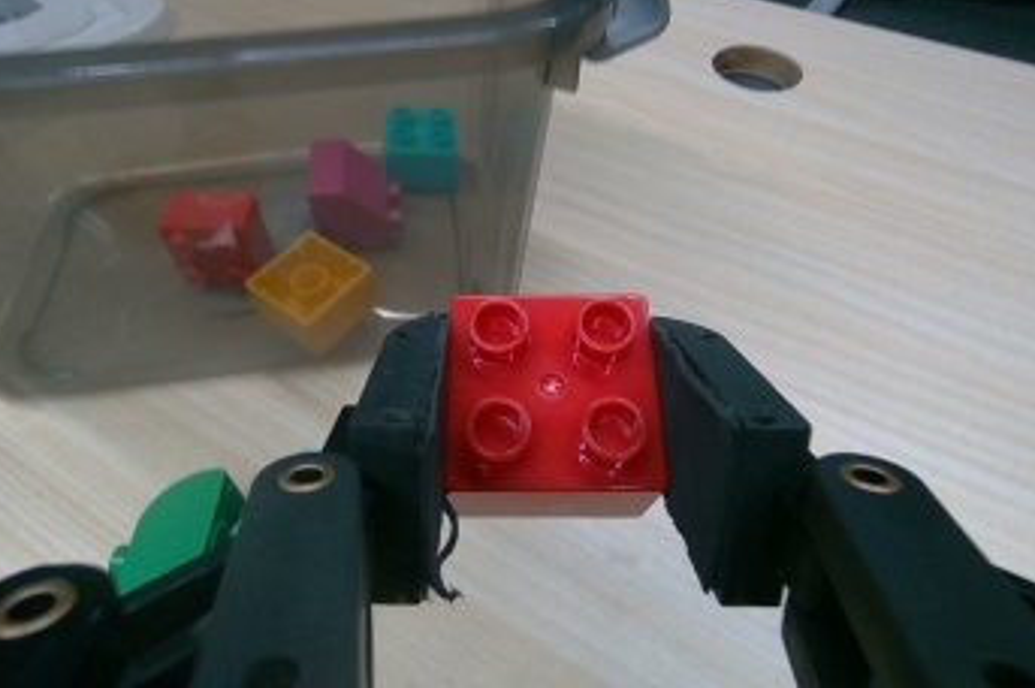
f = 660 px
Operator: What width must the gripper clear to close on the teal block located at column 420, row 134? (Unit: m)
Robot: 0.018 m.
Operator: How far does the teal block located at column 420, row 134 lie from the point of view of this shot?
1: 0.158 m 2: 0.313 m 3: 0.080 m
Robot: 1: 0.158 m
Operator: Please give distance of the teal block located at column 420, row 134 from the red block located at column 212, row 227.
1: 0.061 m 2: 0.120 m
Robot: 1: 0.061 m
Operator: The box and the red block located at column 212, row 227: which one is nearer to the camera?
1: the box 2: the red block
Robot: 1: the box
